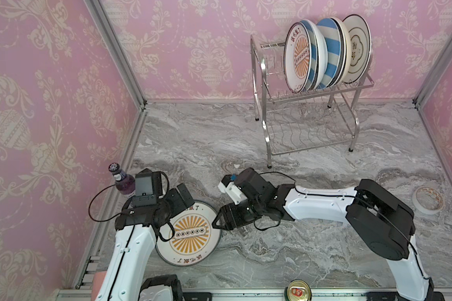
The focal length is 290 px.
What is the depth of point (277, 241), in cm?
86.9
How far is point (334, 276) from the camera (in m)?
0.807
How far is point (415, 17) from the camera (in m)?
0.974
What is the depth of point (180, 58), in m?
1.112
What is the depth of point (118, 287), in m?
0.453
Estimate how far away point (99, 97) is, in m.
0.983
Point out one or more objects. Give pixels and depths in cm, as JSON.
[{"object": "green red rimmed white plate", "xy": [349, 50], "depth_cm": 77.3}, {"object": "white plate dark rim", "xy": [361, 38], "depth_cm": 83.8}, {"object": "tape roll", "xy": [427, 199], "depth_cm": 95.2}, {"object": "green gold can", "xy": [298, 296], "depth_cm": 67.7}]
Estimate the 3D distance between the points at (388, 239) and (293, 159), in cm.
56.6
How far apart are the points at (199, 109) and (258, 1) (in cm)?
49.7
